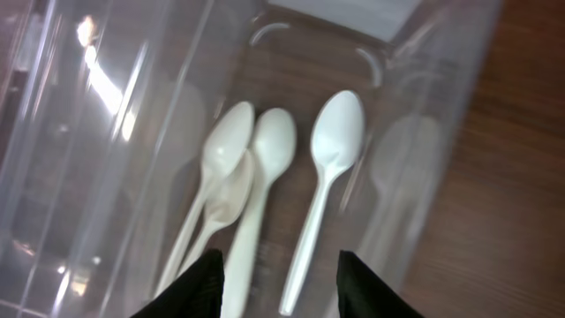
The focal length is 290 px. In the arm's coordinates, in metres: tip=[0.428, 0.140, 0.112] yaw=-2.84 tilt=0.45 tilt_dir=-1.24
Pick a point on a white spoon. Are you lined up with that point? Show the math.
White spoon: pixel (336, 144)
Spot straight below the gripper: (282, 207)
Error right in the picture ≈ 0.038 m
Error up in the picture ≈ 0.047 m
Picture right, in the arm's axes = (cos(yaw), sin(yaw)) = (cos(-2.84), sin(-2.84)) = (-0.955, -0.297)
Picture up, in the arm's axes = (-sin(yaw), cos(yaw)) = (0.297, -0.955)
Move = error right · picture right + error up · picture up = 0.038 · (-0.955, -0.297) + 0.047 · (0.297, -0.955) = (-0.022, -0.056) m
Goal = tip + move = (0.428, 0.140) + (-0.022, -0.056) = (0.406, 0.084) m
Distance to move = √((-0.022)² + (-0.056)²) = 0.060 m
Lined up (within 0.02 m)? 0.060 ≥ 0.02, so no
